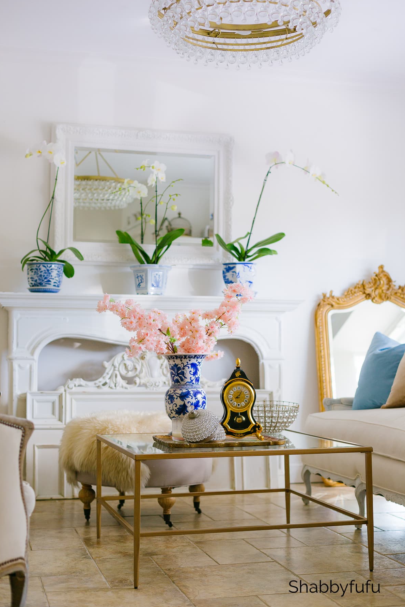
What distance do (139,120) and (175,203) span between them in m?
0.59

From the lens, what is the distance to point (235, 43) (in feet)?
9.46

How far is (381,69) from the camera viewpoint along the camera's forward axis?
4.19 metres

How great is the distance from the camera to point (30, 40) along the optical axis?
378 cm

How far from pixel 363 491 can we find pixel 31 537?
1.47 m

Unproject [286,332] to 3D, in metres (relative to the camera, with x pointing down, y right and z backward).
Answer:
(0.19, 0.56, -4.14)

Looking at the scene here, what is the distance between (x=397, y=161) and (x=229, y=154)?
48.6 inches

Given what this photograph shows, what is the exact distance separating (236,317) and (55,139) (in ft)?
6.71

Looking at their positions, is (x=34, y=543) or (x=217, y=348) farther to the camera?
(x=217, y=348)

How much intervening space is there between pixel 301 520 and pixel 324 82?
292 cm

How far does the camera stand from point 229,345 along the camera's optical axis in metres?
4.09

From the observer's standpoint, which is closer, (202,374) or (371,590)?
(371,590)

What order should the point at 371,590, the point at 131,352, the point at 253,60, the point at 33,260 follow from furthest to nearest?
1. the point at 33,260
2. the point at 253,60
3. the point at 131,352
4. the point at 371,590

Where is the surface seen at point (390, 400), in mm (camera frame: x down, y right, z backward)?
(480, 929, -3085)

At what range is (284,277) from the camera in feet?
13.7

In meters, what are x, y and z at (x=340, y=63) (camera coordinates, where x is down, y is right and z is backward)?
(-1.58, 0.91, -4.10)

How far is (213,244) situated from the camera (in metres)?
4.05

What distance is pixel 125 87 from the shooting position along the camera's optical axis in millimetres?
4041

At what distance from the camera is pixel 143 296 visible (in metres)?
3.73

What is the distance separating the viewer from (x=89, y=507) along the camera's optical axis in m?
3.03

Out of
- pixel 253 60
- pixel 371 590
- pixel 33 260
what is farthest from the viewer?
pixel 33 260

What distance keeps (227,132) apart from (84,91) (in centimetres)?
97

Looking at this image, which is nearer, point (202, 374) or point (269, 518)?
point (269, 518)
